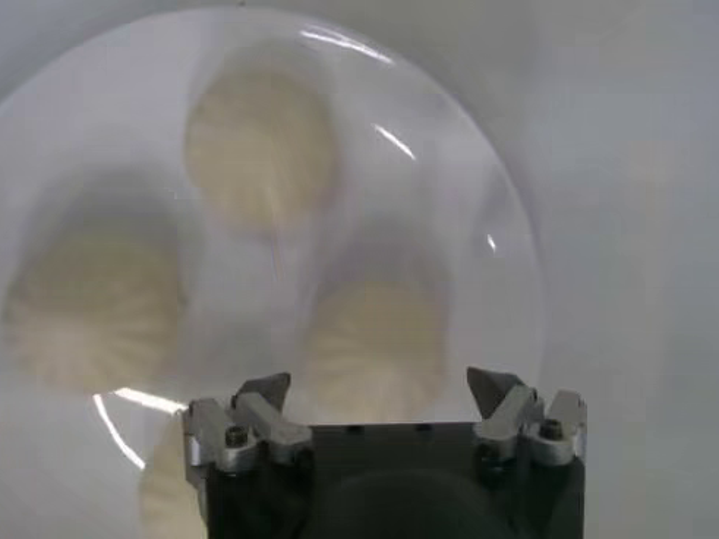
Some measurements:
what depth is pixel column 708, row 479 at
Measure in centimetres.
It's roughly 31cm from the lens.
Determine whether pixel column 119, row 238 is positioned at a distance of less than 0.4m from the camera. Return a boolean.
True
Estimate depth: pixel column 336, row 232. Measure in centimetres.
It's about 28cm away.
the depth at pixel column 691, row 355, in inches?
Depth: 12in.
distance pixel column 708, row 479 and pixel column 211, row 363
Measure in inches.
13in or so.
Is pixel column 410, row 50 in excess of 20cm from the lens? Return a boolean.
True
